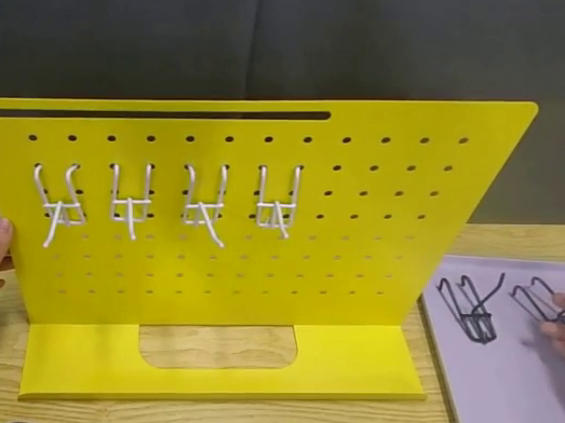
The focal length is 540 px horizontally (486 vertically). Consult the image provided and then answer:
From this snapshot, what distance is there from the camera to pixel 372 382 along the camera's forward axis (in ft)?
1.661

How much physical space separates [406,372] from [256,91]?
0.309 metres

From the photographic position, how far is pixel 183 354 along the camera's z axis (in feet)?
1.594

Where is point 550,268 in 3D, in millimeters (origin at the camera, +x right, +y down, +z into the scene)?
(271, 67, 640)

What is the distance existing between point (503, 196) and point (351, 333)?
0.245 metres

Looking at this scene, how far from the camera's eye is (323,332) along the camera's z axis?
0.537 metres

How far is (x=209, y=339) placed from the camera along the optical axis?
19.86 inches

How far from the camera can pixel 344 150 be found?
389 mm

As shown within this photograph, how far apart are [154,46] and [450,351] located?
1.313ft

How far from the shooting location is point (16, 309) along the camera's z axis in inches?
19.08

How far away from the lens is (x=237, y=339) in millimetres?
510

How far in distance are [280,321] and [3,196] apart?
28.5 cm

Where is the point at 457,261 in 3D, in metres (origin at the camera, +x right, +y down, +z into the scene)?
(0.178, 0.058, 0.624)

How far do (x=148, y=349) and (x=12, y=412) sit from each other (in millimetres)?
132

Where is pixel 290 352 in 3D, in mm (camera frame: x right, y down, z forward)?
(7, 144, 513)

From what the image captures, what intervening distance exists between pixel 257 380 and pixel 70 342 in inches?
6.86

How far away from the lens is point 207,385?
468 millimetres

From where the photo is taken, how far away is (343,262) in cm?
47.6
